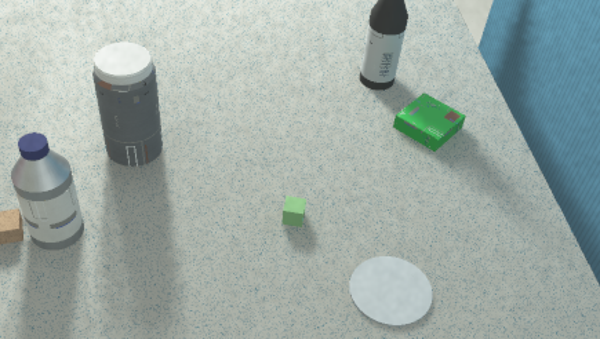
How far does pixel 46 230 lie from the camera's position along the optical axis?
0.791 m

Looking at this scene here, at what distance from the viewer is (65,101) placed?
1.005 meters

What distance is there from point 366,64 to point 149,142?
0.355 m

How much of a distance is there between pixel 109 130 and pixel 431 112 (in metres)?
0.449

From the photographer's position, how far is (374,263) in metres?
0.835

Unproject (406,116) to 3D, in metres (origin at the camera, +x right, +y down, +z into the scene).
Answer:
(0.151, -0.075, 1.000)

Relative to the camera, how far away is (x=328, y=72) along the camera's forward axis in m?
1.099

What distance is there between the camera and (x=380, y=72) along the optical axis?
3.451ft

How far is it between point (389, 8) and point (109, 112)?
1.348ft

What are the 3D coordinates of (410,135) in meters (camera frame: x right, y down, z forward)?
(0.157, -0.048, 1.003)

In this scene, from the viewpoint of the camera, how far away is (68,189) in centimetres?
77.3

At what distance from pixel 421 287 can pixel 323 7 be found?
596 millimetres

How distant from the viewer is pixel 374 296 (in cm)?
80.1

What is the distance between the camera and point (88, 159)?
0.927 meters

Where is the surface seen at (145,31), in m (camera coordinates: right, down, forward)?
(-0.251, -0.225, 1.139)

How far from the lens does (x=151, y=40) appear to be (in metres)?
1.122

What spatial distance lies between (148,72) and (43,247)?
242 millimetres
